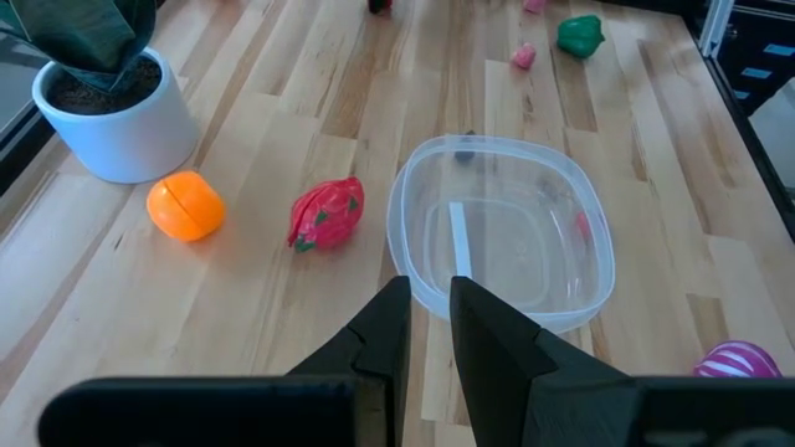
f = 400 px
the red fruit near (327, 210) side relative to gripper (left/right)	left
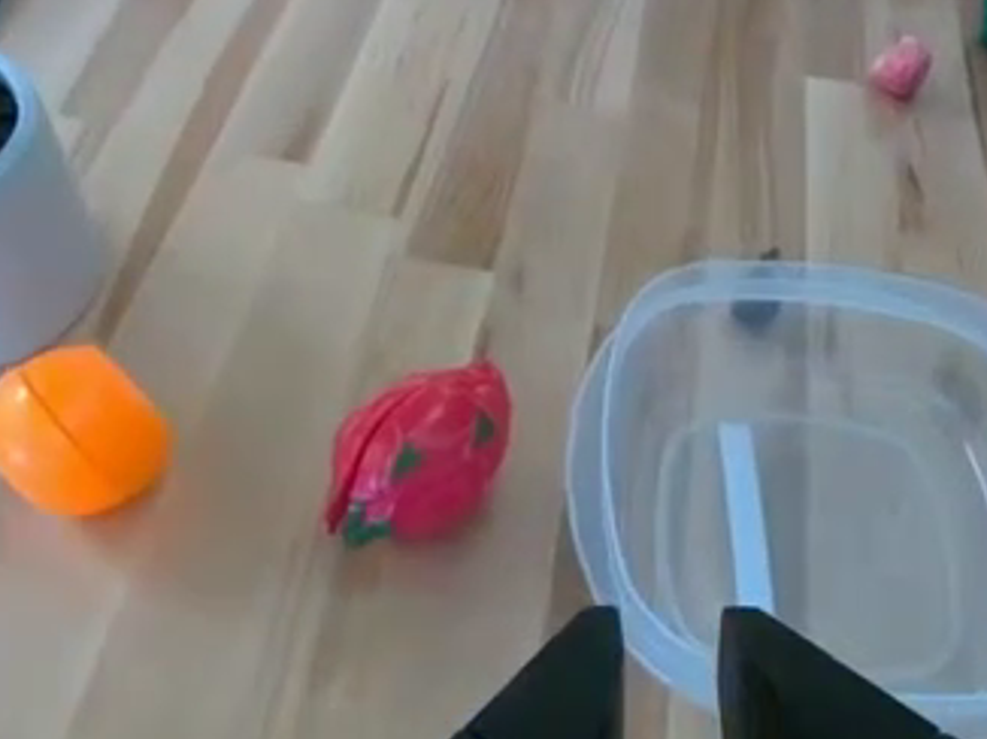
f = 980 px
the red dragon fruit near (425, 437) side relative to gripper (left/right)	left
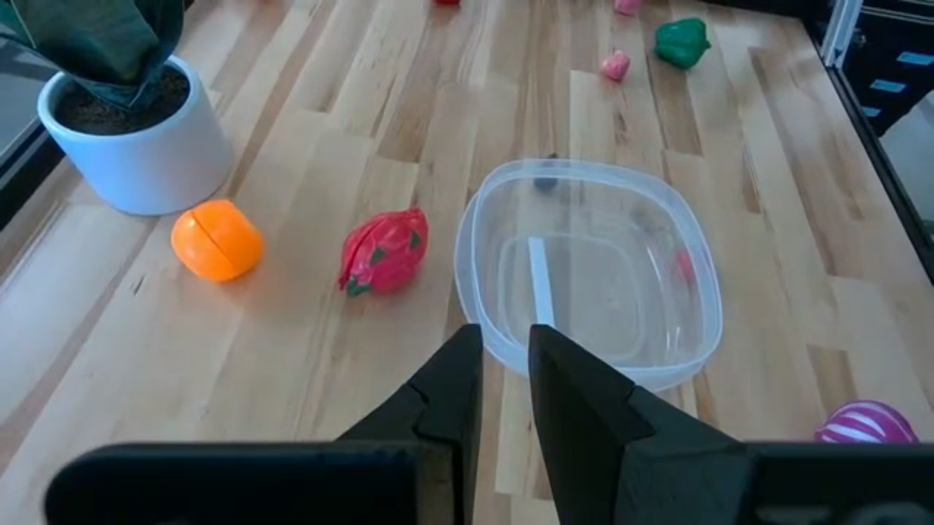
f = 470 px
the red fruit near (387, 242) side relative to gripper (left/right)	left
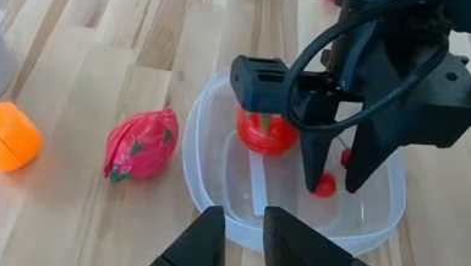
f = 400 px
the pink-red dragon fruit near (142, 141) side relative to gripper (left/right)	left
